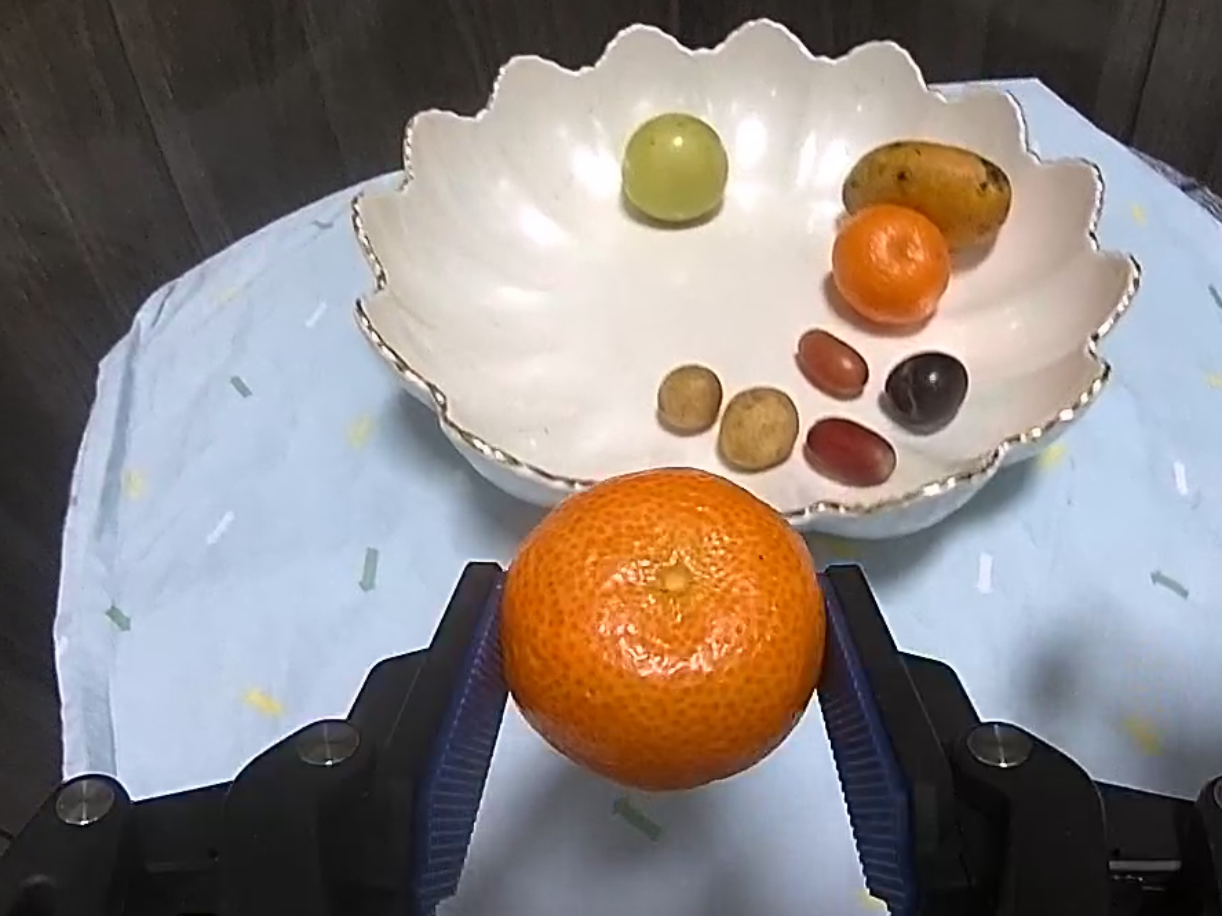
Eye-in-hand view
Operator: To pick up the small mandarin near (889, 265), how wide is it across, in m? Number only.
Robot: 0.046
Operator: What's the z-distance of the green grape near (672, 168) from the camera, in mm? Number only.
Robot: 353
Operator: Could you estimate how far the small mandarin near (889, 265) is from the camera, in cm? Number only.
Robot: 30.7
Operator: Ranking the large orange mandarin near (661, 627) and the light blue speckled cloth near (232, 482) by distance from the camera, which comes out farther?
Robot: light blue speckled cloth
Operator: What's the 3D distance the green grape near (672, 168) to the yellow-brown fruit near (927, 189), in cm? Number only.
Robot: 10.8
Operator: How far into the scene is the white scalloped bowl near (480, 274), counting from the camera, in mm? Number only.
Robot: 336
